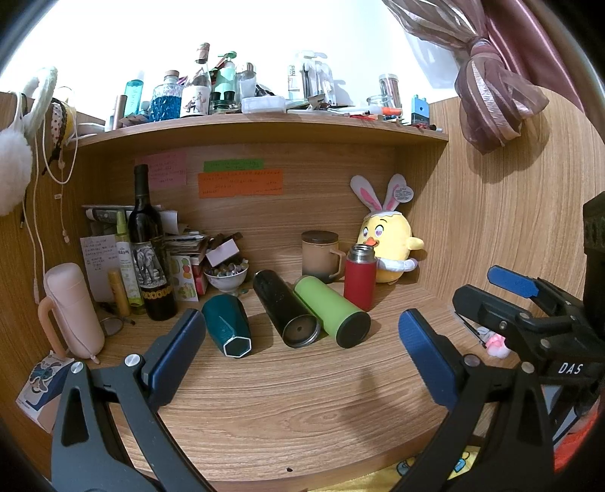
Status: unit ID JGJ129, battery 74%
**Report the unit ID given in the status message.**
The unit ID is JGJ129.

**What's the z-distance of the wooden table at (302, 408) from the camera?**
The wooden table at (302, 408) sits about 23.0 centimeters away.

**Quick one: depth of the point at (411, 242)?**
About 49.0 centimeters.

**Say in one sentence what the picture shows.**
The picture shows a wide-angle view of a wooden desk and shelf cluttered with bottles, tumblers and a plush toy, with black and blue gripper parts in the foreground.

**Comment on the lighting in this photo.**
The scene is brightly lit, with the wall above the shelf looking almost pure white.

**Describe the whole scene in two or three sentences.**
A wooden desk with a curved shelf above it holds several tumblers, a mug, a dark wine bottle and a yellow plush toy with bunny ears. Three of the tumblers, in teal, black and green, are lying on their sides, while a red bottle stands upright near the plush toy. Black gripper parts with blue pads reach in from the lower edges and the right side.

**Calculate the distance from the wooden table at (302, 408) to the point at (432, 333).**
22.5 centimeters or so.

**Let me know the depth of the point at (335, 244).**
Approximately 54.3 centimeters.

